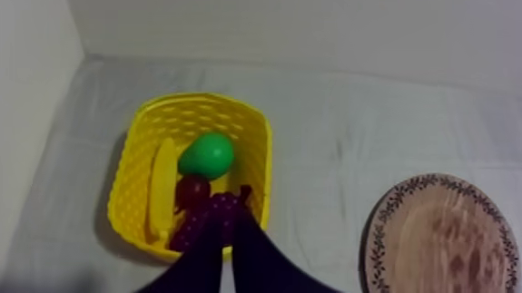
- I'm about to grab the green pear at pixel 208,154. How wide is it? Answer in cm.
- Approximately 7.8 cm.
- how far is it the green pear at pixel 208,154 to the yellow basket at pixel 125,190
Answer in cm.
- Close to 12.8 cm.
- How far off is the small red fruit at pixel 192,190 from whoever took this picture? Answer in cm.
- 48.3 cm from the camera.
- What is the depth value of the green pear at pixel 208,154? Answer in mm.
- Approximately 495 mm.
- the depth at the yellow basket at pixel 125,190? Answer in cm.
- Roughly 43.2 cm.
